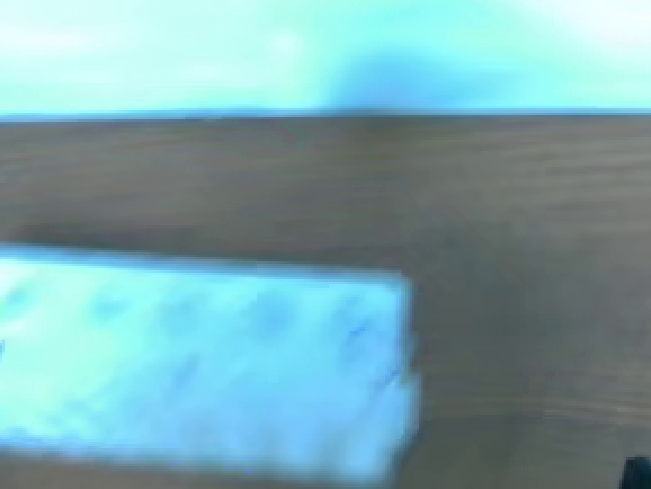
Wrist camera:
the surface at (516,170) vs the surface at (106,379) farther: the surface at (516,170)
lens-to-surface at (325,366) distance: 23.6 cm
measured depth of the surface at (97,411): 23.2 cm
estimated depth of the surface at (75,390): 23.4 cm
